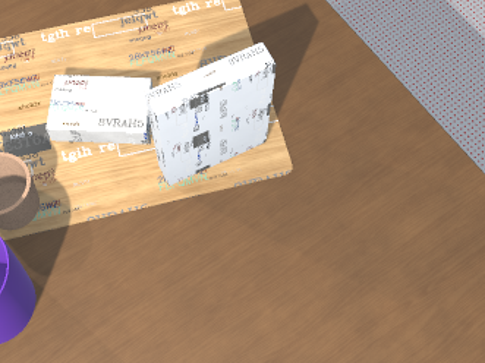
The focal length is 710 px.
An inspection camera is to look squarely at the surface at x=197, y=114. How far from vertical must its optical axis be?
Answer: 90°
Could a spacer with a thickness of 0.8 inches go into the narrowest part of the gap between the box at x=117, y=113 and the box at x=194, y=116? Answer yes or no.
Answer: yes
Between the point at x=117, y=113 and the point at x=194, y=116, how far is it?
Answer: 6.5 inches
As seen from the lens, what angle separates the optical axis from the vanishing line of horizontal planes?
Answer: 68°
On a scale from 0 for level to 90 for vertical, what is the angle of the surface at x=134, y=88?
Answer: 0°
